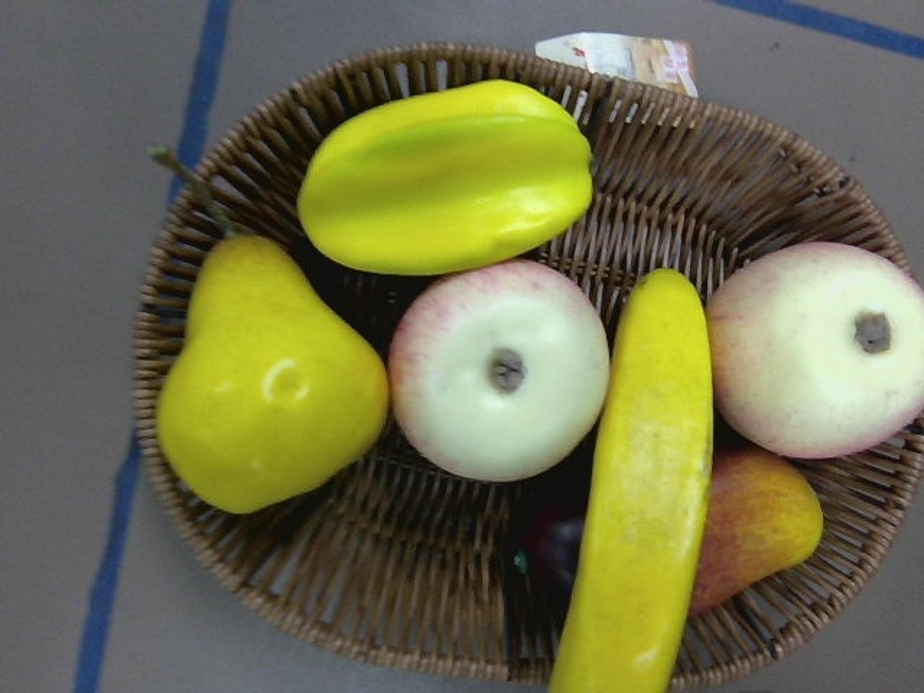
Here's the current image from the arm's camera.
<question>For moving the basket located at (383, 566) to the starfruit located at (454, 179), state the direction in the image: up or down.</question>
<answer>Up</answer>
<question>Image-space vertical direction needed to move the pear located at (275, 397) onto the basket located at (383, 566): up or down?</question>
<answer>Down</answer>
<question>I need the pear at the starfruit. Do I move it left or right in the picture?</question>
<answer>Right</answer>
